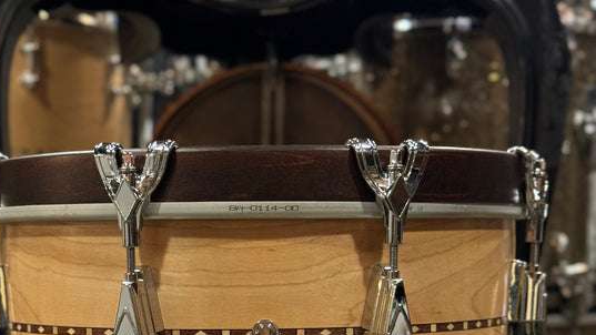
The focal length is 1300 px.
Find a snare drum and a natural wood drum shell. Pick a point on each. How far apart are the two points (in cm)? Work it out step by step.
Snare drum: at (234, 285), depth ≈ 87.2 cm
Natural wood drum shell: at (242, 298), depth ≈ 87.3 cm
Difference in the image plane ≈ 1.0 cm
Depth difference = 87.3 - 87.2 = 0.1 cm
Total distance = sqrt(difference in the image plane^2 + depth difference^2) = sqrt(1.0^2 + 0.1^2) = 1.0 cm
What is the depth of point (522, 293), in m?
0.94
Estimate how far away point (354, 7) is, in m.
1.27
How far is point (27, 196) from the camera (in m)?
0.91
